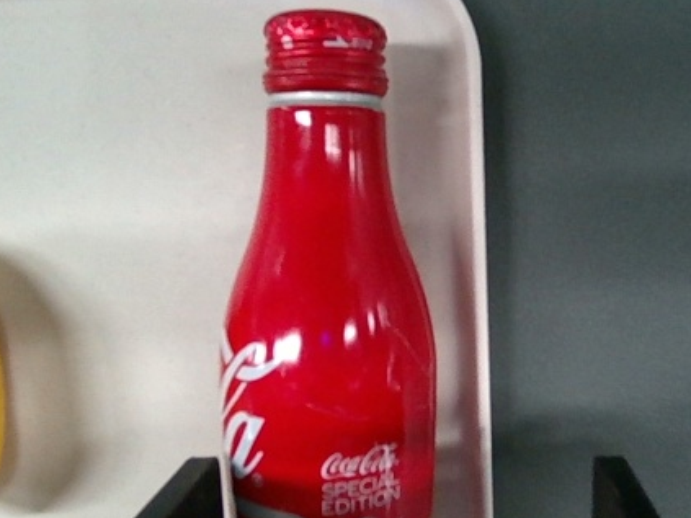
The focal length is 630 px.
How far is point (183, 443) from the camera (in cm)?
19.2
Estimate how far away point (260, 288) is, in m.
0.135
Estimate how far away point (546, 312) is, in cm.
18.5
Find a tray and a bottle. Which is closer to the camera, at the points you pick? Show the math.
Tray: pixel (90, 103), depth ~ 18.1 cm
Bottle: pixel (329, 358), depth ~ 13.1 cm
Comparison: 13.1 < 18.1
Closer to the camera: bottle
